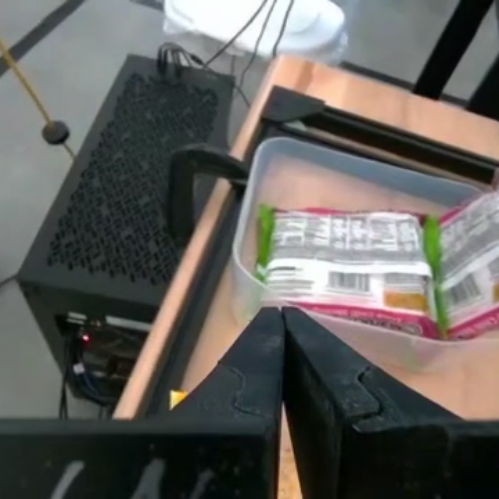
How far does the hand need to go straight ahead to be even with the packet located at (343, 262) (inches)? The along-axis distance from the fingertips to the packet located at (343, 262) works out to 8.8 inches.
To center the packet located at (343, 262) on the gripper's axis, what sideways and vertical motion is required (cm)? Aligning the claw with the packet located at (343, 262) in the tool frame takes 6.5 centimeters right and 6.7 centimeters down.
